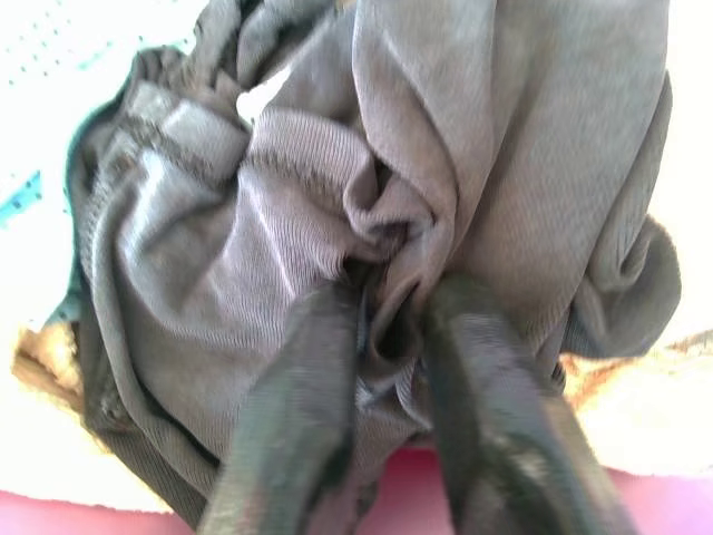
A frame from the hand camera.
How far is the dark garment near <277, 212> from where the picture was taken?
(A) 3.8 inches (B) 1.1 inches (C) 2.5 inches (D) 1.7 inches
A
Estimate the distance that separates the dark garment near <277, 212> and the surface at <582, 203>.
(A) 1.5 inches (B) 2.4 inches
B
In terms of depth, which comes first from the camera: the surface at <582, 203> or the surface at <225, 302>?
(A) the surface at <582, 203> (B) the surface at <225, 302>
A
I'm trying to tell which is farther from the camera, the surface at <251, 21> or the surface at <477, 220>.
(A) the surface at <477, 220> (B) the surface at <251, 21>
B
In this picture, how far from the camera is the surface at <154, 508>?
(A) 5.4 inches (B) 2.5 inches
A
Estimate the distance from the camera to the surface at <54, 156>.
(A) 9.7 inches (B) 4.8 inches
B
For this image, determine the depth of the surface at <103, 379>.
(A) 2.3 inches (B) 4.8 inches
B
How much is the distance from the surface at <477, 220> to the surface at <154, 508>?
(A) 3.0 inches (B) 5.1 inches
B
